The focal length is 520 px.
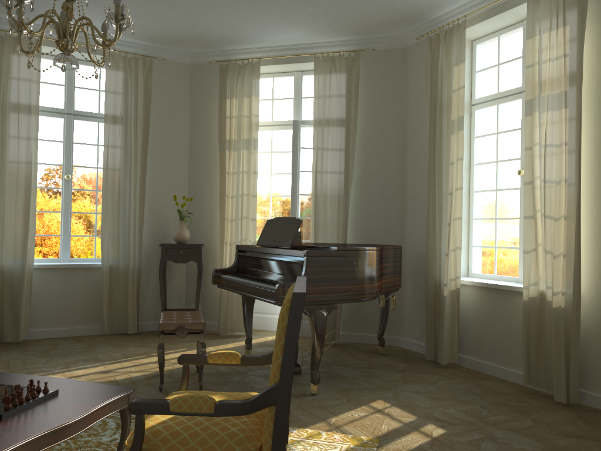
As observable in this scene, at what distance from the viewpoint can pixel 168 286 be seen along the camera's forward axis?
22.2 ft

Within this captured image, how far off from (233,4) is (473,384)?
4317 mm

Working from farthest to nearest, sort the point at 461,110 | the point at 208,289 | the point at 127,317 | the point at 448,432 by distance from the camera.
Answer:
the point at 208,289 → the point at 127,317 → the point at 461,110 → the point at 448,432

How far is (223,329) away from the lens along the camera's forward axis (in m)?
6.46

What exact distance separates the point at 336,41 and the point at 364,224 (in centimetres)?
222

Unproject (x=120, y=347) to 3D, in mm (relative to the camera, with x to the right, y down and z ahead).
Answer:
(-1969, 1329, 5679)

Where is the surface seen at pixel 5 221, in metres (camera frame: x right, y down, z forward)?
(-3.27, -0.05, 5.77)

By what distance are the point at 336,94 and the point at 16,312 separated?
14.3 ft

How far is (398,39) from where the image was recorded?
6071 mm

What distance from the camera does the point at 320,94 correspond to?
20.2 feet

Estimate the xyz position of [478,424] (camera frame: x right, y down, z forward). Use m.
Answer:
(1.22, 1.37, 3.58)

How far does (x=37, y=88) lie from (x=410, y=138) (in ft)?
14.0

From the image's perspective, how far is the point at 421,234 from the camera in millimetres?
5785

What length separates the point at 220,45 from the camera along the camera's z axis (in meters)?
6.48

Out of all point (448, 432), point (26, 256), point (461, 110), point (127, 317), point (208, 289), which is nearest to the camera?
point (448, 432)

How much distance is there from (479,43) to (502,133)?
1.04 meters

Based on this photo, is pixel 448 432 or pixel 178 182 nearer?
pixel 448 432

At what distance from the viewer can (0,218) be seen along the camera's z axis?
18.7 feet

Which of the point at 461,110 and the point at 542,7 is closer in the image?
the point at 542,7

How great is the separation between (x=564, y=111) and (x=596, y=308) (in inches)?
61.3

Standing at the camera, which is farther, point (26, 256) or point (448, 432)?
point (26, 256)

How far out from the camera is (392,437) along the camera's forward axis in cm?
332

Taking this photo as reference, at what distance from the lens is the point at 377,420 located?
11.9 ft
